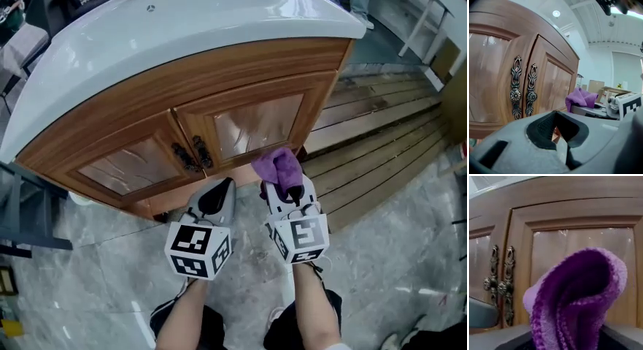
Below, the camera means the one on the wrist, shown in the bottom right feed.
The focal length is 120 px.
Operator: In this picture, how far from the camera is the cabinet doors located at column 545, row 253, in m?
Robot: 0.198 meters
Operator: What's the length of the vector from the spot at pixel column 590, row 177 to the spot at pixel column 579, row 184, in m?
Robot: 0.027 meters
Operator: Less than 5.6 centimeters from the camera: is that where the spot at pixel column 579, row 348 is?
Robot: no
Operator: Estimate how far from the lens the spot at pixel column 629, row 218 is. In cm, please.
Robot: 15.6 centimeters
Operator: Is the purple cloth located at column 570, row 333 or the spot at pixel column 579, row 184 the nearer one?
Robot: the purple cloth located at column 570, row 333
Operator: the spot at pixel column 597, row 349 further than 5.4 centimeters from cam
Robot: yes
